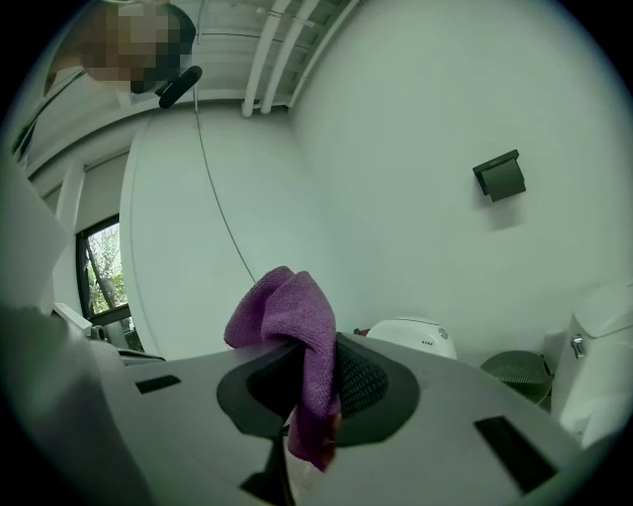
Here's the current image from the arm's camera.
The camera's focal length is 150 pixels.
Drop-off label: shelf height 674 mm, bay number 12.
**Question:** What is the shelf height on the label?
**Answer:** 674 mm

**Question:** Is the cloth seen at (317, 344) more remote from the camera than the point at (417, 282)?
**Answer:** no

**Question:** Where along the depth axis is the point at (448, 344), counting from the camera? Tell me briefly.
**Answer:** Somewhere near 0.395 m.

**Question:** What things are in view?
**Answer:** Purple cloth, gripper, toilet, dark bin, paper holder, window, pipes, person

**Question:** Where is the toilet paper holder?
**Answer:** On the wall, above the toilet

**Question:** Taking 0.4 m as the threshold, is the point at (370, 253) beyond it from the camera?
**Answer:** yes

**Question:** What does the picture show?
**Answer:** A fisheye view of a white bathroom, with a gripper holding a purple cloth and a person with a blurred face at the top left.

